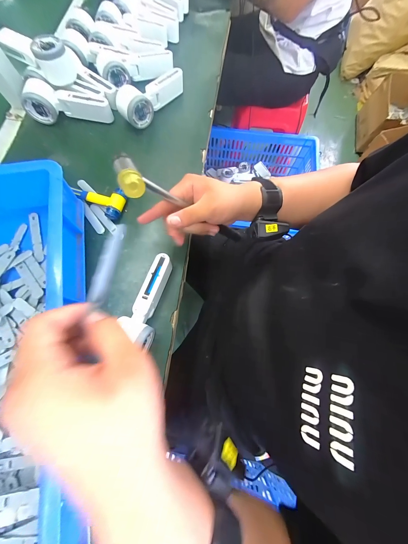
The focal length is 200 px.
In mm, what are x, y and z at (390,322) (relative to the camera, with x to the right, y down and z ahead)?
(154, 41, 169)

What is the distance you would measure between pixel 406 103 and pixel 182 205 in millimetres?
1964

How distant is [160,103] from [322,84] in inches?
52.08

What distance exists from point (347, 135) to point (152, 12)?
1.547 metres

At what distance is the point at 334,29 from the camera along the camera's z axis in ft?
2.139

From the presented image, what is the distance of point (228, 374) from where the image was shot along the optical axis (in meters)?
0.368

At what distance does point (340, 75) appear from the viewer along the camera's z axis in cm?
157.6

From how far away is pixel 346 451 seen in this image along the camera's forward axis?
159 mm

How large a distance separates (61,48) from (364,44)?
6.702ft

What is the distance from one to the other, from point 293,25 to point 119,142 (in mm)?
684

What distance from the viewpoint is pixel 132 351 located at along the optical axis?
14.9 centimetres

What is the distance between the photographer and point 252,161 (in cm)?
103.4

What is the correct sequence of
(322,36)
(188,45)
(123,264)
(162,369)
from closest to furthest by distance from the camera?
(162,369) < (123,264) < (188,45) < (322,36)

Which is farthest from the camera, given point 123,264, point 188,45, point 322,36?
point 322,36

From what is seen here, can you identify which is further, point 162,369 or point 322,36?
point 322,36

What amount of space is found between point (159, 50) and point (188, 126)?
16.8 centimetres

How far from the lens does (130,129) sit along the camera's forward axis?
0.452 metres

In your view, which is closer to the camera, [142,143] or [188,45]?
[142,143]

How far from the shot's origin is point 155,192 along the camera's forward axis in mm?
250

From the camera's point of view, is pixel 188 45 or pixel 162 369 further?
pixel 188 45

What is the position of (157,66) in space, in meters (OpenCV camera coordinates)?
(-0.105, -0.468, 0.465)

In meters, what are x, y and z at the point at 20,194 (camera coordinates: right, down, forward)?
(-0.336, -0.142, 0.373)

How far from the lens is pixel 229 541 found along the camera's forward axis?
0.144m
